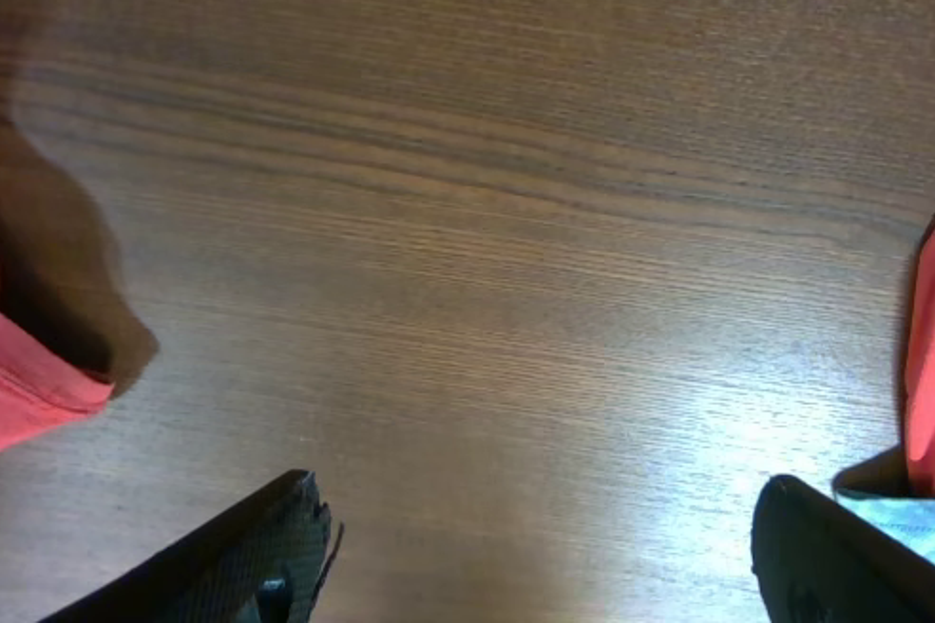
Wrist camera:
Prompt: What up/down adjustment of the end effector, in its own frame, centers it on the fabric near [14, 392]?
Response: 0.087 m down

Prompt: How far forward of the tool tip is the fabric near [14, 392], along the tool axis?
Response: Approximately 0.153 m

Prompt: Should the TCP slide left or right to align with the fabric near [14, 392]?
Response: Left

